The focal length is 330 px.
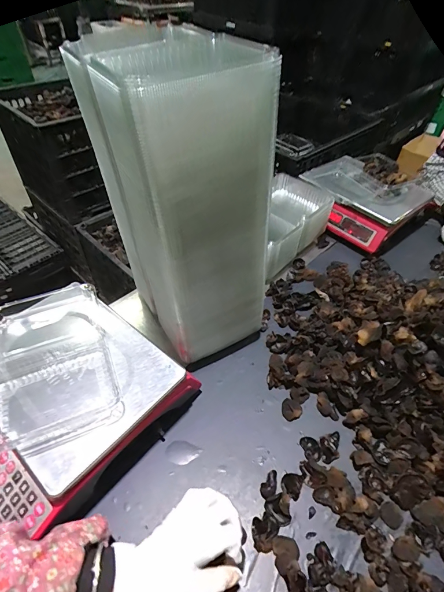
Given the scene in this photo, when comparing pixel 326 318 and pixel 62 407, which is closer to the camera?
pixel 62 407

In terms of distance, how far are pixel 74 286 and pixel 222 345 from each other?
293 millimetres

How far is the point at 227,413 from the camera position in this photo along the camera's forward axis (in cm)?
56.1

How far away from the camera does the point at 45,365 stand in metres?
0.490

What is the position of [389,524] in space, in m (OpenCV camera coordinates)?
(0.232, 0.316, 0.454)

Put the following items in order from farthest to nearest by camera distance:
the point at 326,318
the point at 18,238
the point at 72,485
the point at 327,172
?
the point at 18,238, the point at 327,172, the point at 326,318, the point at 72,485

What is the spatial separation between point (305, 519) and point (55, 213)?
3.736 feet

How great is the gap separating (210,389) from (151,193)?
0.369 metres

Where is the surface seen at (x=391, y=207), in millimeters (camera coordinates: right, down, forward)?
(455, -236, 877)

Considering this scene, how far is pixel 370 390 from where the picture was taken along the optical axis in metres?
0.543

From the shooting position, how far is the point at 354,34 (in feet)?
4.999

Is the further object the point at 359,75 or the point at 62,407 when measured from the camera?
the point at 359,75

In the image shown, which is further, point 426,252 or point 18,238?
point 18,238

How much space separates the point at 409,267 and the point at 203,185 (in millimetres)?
717

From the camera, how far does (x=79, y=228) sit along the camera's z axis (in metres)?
1.027

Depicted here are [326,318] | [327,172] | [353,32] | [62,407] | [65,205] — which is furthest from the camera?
[353,32]

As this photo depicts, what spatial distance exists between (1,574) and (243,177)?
0.472m

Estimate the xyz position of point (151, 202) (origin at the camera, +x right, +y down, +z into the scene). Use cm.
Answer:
(-7.9, -10.5, 36.5)

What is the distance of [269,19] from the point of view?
125.6cm

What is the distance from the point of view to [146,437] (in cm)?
50.8

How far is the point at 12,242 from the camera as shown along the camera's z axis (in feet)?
4.385

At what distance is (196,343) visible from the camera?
0.573 meters

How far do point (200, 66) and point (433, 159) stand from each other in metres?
0.891
